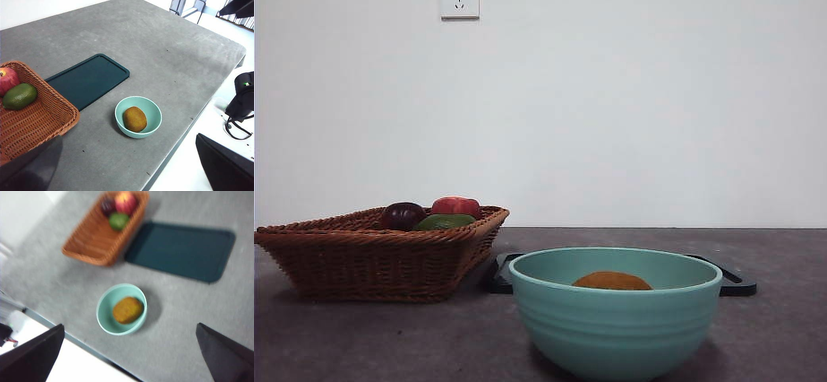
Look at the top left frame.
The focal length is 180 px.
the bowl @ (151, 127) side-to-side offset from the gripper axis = Right: 5.3 cm.
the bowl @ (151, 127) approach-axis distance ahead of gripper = 30.4 cm.
